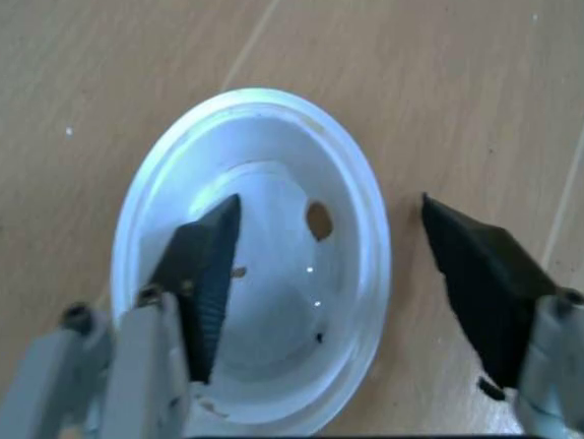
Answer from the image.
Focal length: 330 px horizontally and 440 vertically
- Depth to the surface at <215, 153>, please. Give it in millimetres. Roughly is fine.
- 134 mm
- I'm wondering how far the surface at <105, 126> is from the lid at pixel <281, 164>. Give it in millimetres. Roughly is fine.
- 77 mm
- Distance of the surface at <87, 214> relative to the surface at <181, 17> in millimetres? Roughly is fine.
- 77 mm
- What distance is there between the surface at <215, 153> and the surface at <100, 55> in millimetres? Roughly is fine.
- 66 mm
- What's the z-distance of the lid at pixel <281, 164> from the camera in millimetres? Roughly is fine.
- 141 mm
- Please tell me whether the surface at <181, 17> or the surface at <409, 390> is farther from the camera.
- the surface at <181, 17>
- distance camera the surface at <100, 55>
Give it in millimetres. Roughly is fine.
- 147 mm
